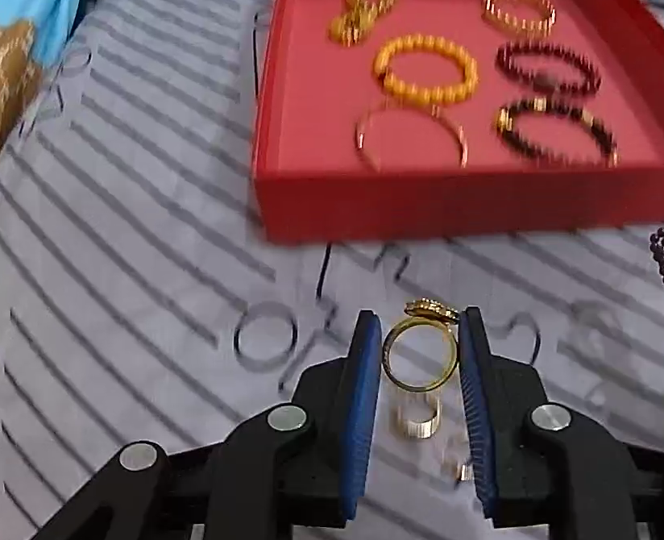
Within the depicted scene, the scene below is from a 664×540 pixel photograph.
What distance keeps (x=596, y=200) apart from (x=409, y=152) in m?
0.097

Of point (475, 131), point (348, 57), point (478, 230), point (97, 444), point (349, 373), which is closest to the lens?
point (349, 373)

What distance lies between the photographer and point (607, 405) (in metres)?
0.178

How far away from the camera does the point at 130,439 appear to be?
176 mm

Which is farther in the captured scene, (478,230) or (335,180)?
(478,230)

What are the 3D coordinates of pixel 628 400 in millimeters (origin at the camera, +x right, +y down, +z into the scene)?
(121, 60, 177)

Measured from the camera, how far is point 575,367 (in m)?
0.187

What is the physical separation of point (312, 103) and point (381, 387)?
0.519ft

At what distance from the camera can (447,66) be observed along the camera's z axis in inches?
11.06

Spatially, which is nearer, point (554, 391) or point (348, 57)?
point (554, 391)

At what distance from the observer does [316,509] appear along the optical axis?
7.5 centimetres

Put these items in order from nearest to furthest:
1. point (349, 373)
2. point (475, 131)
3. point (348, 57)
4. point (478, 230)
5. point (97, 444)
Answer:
point (349, 373) < point (97, 444) < point (478, 230) < point (475, 131) < point (348, 57)

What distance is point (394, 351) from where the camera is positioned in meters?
0.195

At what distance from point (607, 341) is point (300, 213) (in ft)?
0.465

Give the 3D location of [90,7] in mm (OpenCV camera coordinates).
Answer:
(-215, -207, 342)

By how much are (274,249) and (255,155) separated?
0.170 ft

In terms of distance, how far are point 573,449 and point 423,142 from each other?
20.3cm

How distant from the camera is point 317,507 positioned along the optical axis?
7.4cm

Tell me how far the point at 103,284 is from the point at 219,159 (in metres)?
0.087

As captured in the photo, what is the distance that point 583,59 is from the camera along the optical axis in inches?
11.05

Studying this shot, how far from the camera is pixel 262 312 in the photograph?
20.4cm

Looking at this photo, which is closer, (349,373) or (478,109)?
(349,373)

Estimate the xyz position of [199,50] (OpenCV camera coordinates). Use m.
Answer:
(-0.091, -0.138, 0.293)
